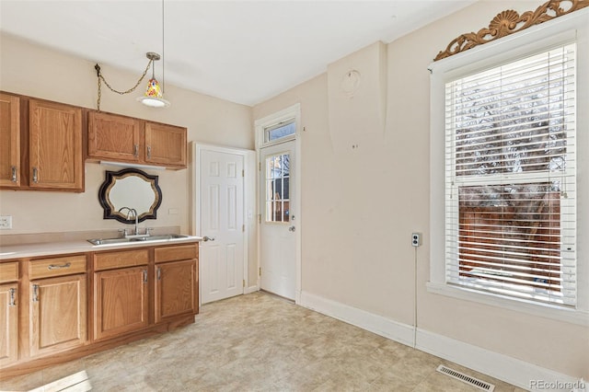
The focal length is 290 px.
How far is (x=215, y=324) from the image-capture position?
318 cm

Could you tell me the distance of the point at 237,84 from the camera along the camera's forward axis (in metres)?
3.73

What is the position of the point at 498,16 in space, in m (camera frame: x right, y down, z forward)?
(1.51, -1.33, 2.17)

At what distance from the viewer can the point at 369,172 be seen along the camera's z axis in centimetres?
299

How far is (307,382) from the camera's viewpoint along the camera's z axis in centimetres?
215

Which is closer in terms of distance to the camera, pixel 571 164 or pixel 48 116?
pixel 571 164

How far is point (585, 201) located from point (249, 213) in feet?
11.5

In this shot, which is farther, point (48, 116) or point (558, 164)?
point (48, 116)

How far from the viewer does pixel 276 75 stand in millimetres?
3541

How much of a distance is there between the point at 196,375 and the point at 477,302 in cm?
223

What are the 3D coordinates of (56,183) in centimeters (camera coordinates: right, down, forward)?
(-215, -11, 265)

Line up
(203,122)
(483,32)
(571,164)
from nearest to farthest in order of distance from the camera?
(571,164)
(483,32)
(203,122)

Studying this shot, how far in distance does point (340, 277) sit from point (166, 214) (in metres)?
2.25

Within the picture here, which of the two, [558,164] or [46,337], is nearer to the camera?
[558,164]

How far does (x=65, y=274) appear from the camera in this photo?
2.42m

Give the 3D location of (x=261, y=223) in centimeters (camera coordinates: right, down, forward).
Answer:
(-49, 41, 437)

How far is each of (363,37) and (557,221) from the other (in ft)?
7.06

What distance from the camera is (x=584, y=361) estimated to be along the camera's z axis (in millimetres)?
1854

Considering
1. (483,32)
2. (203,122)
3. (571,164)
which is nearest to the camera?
(571,164)

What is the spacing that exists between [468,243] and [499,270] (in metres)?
0.28

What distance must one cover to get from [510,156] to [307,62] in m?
2.15

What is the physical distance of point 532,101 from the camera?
2.07m

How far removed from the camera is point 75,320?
246 centimetres
